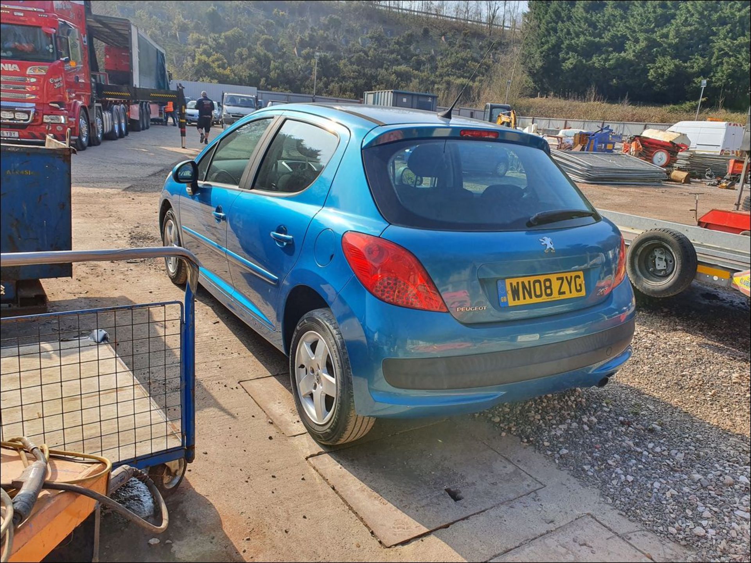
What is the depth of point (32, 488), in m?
1.844
